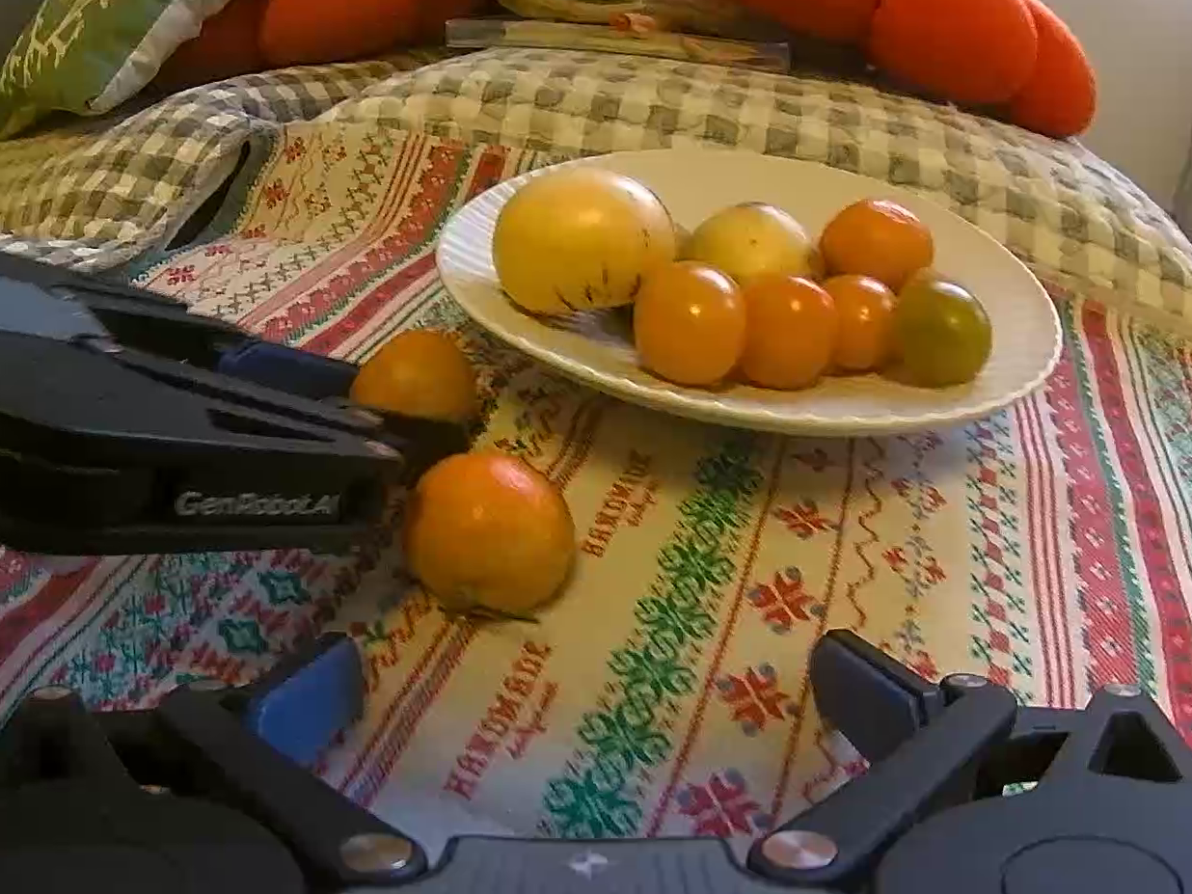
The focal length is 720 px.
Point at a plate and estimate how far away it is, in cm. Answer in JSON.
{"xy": [1016, 361], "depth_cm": 18.7}
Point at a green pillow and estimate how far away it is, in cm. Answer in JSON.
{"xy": [139, 4], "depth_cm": 34.2}
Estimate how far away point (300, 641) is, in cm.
16.1
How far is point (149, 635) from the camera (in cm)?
15.9
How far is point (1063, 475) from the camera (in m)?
0.207
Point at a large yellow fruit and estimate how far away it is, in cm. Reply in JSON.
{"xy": [582, 242], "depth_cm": 19.0}
